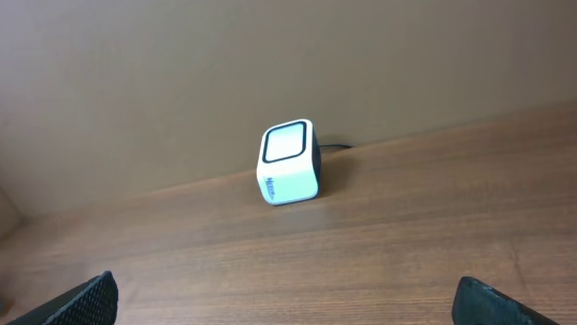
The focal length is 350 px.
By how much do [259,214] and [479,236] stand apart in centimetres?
30.1

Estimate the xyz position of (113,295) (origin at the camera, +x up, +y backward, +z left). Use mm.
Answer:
(-36, -92, 47)

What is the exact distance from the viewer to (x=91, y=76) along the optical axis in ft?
2.273

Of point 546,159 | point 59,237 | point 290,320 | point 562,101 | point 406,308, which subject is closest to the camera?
point 406,308

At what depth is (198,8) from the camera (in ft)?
1.905

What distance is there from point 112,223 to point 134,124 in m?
0.209

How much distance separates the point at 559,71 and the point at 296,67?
39.2cm

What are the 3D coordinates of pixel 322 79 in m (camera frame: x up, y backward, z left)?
(0.141, -0.591, -0.058)

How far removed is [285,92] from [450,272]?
40.4 cm

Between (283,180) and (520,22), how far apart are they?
0.401m

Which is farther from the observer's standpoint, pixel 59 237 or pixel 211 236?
pixel 59 237

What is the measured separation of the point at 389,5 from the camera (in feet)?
1.690

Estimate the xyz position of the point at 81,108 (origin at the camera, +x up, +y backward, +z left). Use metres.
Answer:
(0.116, -0.736, 0.443)

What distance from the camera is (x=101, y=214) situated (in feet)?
2.545

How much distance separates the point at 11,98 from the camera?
0.768 metres

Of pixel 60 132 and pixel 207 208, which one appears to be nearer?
pixel 207 208

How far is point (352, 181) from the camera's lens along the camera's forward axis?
1.744 feet

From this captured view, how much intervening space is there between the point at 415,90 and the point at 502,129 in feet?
0.459

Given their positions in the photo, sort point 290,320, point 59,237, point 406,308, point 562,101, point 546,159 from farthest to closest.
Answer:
point 59,237, point 562,101, point 546,159, point 290,320, point 406,308

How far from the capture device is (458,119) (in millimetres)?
573

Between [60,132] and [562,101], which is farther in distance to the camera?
[60,132]

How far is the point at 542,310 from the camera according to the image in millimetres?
262

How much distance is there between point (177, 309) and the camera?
403mm
